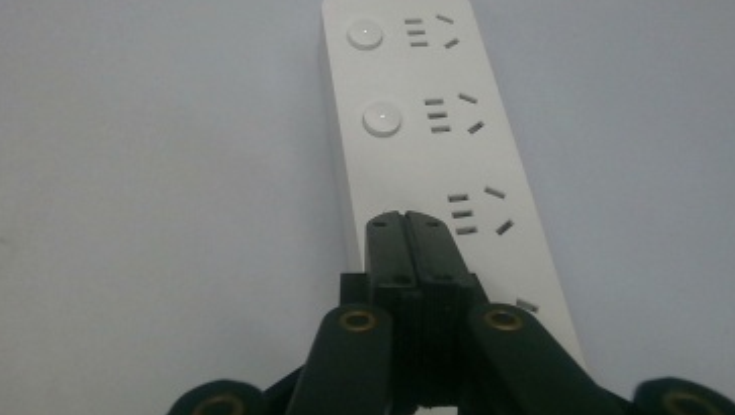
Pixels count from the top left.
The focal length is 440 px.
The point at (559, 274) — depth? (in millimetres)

186 millimetres.

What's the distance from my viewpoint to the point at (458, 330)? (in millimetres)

75 millimetres.

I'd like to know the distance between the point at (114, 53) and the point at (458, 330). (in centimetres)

20.8 centimetres.

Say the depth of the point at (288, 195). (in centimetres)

18.6 centimetres.

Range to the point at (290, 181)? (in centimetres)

18.9 centimetres.

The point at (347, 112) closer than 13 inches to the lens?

Yes.

